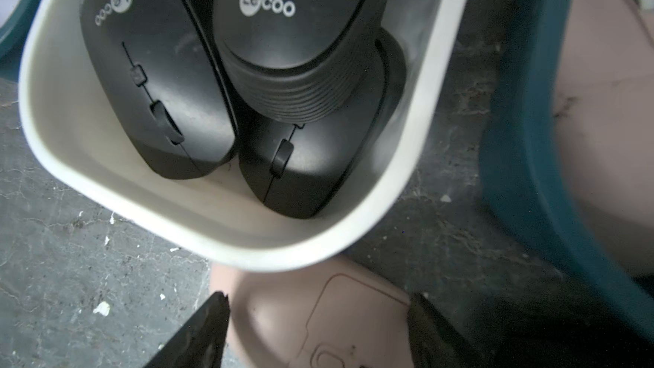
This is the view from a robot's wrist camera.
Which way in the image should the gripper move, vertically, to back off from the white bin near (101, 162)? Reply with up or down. down
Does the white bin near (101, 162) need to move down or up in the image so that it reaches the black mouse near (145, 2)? up
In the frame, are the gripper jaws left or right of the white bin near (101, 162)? right
